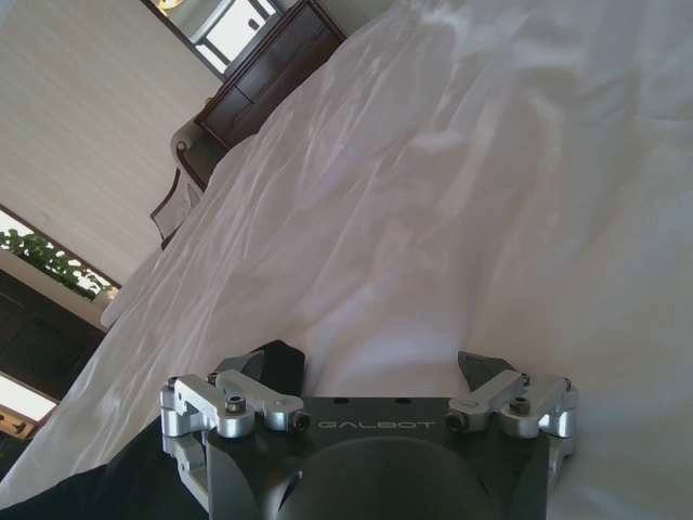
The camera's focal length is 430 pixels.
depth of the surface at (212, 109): 116.1 in
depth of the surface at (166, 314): 26.7 in
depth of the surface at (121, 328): 30.0 in
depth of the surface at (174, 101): 132.4 in
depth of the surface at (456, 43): 20.0 in
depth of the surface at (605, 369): 6.2 in
